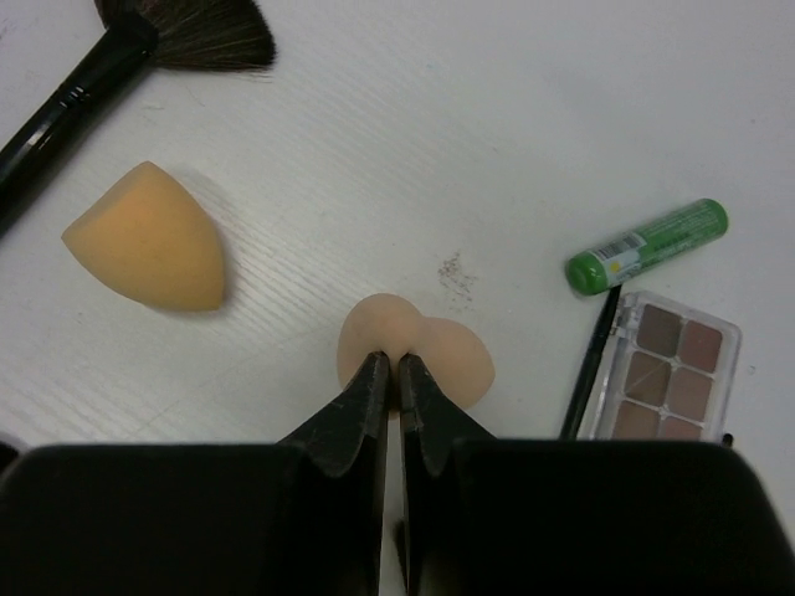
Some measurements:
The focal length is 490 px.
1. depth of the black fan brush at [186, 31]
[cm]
It's about 18.5 cm away.
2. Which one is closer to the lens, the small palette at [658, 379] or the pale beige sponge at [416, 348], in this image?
The pale beige sponge sits closer.
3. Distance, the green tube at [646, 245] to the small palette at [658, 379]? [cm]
Straight line: 5.7 cm.
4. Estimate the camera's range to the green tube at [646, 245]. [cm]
The camera is 19.9 cm from the green tube at [646, 245].
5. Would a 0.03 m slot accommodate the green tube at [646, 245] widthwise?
yes
